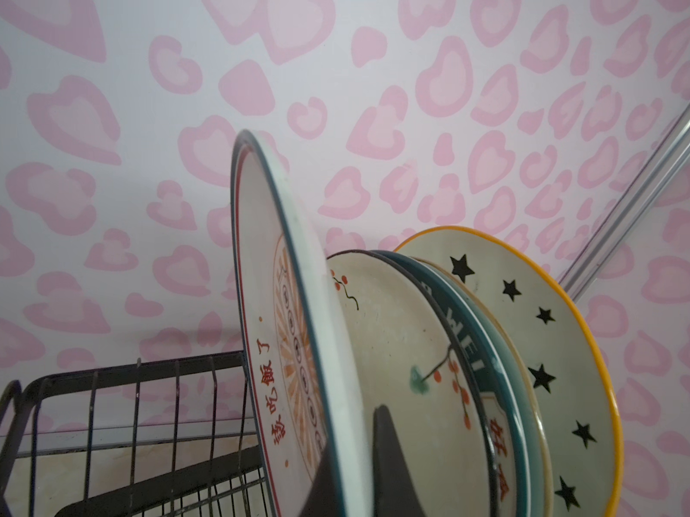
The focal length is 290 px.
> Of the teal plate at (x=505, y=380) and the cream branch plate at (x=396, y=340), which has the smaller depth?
the teal plate
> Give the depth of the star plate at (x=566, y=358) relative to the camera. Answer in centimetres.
about 15.4 centimetres
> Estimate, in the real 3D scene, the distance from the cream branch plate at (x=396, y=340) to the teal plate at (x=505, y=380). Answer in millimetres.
about 56 millimetres
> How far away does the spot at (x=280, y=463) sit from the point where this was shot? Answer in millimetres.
about 176 millimetres
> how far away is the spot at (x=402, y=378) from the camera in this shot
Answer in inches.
about 6.2 inches
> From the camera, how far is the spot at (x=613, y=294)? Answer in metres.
about 0.484 metres
